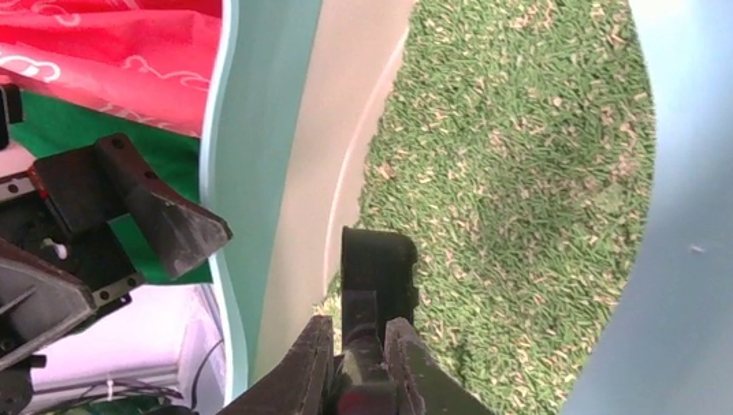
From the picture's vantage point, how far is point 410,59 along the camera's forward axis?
389 mm

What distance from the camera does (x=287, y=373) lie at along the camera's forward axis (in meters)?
0.103

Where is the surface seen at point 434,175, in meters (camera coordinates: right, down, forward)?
(0.043, -0.020, 0.381)

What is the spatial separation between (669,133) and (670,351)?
0.142ft

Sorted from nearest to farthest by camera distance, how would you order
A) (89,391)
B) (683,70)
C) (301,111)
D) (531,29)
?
(683,70) → (531,29) → (301,111) → (89,391)

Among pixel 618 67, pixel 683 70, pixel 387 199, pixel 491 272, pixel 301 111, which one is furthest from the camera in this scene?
pixel 387 199

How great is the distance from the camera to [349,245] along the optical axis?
0.665 ft

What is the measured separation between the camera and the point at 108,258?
358 mm

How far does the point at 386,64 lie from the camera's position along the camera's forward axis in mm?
398

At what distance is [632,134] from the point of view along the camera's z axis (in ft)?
0.916

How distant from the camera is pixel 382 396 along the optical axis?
0.324ft

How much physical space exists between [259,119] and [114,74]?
0.299 feet

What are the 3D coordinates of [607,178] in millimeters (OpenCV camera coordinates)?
(118, -14, 292)

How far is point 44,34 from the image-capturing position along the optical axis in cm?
34.4

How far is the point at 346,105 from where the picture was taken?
400mm

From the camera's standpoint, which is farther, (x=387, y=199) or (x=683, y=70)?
(x=387, y=199)

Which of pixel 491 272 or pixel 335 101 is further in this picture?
pixel 335 101

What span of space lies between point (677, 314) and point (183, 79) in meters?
0.352

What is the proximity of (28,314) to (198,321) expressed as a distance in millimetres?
599

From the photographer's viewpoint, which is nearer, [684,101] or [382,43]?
[684,101]

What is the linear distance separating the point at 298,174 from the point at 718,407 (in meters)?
0.313

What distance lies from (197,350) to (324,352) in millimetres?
821

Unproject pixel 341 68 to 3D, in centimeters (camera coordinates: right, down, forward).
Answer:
(-1.6, -8.8, 38.5)
